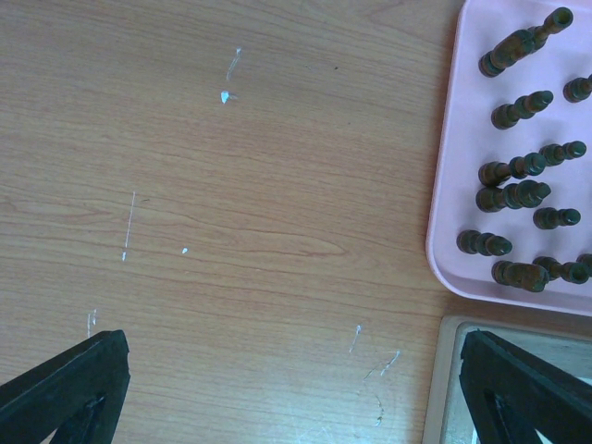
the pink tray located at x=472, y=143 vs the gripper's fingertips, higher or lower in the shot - higher
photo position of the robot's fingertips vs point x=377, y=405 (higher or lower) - higher
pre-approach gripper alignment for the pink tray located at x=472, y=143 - 12.2cm to the right, then 1.8cm up
